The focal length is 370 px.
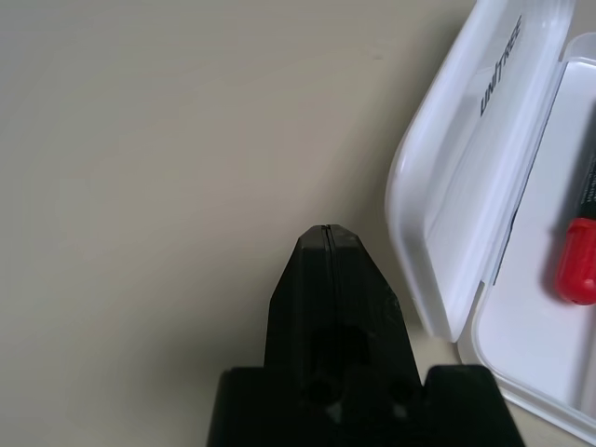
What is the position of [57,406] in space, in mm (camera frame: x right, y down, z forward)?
(-93, 71, 141)

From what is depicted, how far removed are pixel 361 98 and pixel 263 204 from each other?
86mm

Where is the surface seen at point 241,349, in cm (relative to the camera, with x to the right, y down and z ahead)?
(-2.3, 5.1, 14.9)

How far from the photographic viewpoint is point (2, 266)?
0.551 ft

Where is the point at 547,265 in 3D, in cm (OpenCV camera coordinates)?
(10.9, 1.8, 15.8)

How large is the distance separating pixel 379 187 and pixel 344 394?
0.13 metres

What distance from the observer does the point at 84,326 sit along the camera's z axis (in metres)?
0.15

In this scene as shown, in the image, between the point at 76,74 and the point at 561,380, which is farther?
the point at 76,74

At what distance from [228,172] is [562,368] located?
0.547 ft

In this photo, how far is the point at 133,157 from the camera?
0.19 m

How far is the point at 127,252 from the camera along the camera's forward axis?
0.17 metres

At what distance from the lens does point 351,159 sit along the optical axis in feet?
0.62

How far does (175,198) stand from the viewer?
0.18 m

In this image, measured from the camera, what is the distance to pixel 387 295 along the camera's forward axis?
0.289ft

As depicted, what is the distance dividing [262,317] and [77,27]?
0.777 feet

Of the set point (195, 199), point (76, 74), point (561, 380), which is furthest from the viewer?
point (76, 74)

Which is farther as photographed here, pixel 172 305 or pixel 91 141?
pixel 91 141

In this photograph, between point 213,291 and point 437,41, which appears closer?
point 213,291

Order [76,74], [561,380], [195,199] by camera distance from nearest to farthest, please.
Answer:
1. [561,380]
2. [195,199]
3. [76,74]

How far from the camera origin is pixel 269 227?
0.17 m

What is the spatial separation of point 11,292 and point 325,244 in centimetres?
15.0

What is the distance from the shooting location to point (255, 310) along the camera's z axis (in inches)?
6.11

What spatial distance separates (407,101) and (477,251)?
0.10 metres
